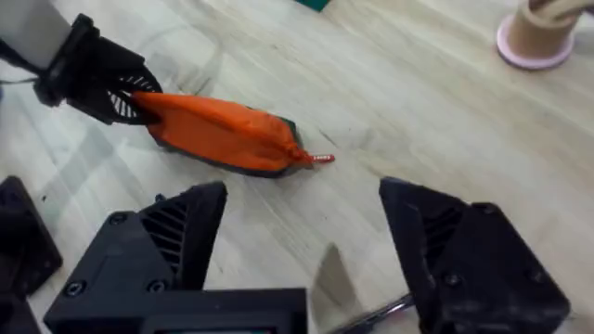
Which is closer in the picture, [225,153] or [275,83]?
[225,153]

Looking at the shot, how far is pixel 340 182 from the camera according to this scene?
416mm

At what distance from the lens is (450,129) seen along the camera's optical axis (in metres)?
0.402

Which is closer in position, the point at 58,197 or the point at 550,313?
the point at 550,313

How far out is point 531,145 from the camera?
37.2 centimetres

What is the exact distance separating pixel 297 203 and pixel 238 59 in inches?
9.90

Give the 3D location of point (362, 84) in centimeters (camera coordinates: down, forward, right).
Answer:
(-10.3, 45.2, 8.2)

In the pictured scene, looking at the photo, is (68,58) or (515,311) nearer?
(515,311)

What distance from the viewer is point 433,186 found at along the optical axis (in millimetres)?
386

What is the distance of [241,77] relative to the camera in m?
0.510

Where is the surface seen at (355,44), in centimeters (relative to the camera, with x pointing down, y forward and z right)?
(-16.4, 47.6, 7.7)

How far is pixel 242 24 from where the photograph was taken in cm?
54.6

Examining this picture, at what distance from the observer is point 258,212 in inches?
16.93

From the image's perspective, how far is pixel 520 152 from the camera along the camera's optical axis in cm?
37.3

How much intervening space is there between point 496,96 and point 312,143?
0.226 m

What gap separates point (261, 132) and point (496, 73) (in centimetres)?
29.1

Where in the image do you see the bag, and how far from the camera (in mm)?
(223, 130), 397 mm

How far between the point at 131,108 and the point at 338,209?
288 mm
